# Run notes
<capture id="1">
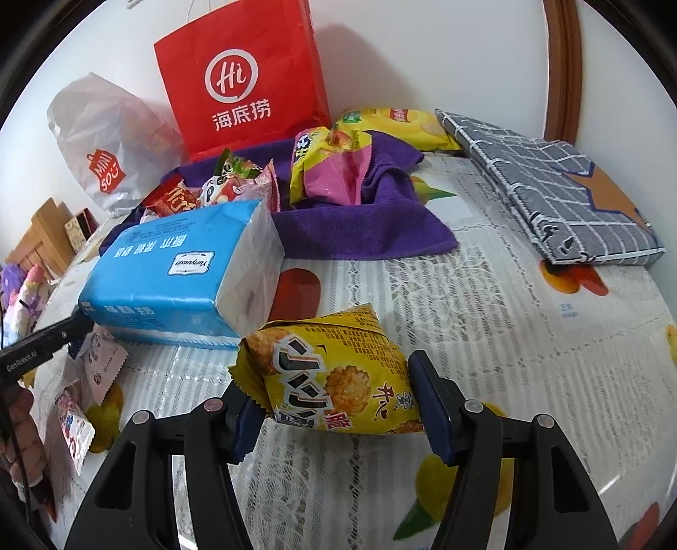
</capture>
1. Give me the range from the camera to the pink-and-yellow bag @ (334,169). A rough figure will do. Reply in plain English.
Around 206 millimetres.
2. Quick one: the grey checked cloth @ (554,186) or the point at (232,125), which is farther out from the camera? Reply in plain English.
It would be the point at (232,125).
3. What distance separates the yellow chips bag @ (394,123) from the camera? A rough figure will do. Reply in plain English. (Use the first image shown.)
The camera is 316 millimetres from the yellow chips bag @ (394,123).
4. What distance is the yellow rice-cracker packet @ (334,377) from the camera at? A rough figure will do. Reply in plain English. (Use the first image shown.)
88 millimetres, roughly.
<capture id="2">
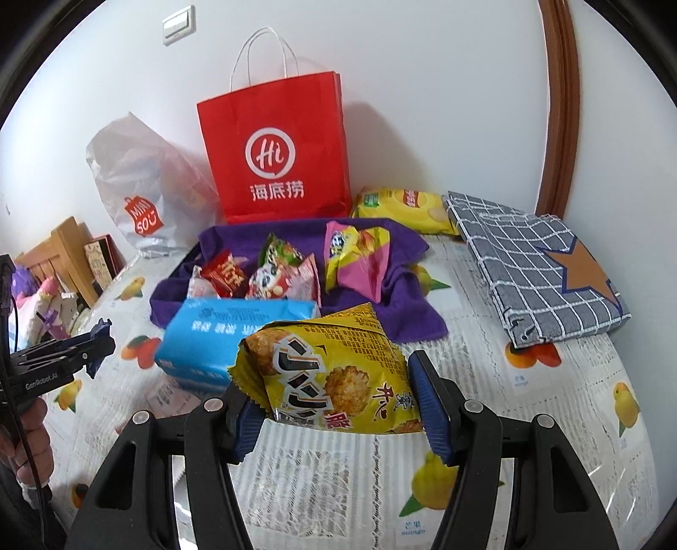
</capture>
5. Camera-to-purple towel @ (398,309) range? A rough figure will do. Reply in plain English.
The purple towel @ (398,309) sits about 253 millimetres away.
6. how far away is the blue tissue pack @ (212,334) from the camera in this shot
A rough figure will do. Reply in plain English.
Approximately 209 millimetres.
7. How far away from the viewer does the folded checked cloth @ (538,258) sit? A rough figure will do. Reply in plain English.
333 millimetres or so.
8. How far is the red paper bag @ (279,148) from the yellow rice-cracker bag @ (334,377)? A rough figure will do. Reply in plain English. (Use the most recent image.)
The distance is about 367 millimetres.
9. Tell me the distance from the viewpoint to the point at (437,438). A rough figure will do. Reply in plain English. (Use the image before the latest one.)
That's 71 millimetres.
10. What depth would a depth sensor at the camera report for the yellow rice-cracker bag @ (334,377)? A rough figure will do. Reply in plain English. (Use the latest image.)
The depth is 88 millimetres.
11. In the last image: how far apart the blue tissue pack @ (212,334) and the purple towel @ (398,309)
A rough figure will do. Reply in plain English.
Somewhere around 178 millimetres.
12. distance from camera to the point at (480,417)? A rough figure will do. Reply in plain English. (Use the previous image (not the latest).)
I'd say 67 millimetres.
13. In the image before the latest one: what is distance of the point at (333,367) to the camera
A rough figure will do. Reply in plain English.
Estimated at 89 millimetres.
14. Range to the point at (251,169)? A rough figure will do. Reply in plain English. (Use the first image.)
Approximately 239 millimetres.
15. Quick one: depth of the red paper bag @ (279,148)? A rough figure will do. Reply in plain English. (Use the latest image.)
The depth is 347 millimetres.
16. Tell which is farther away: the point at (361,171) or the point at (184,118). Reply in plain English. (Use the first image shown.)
The point at (184,118), it's more distant.
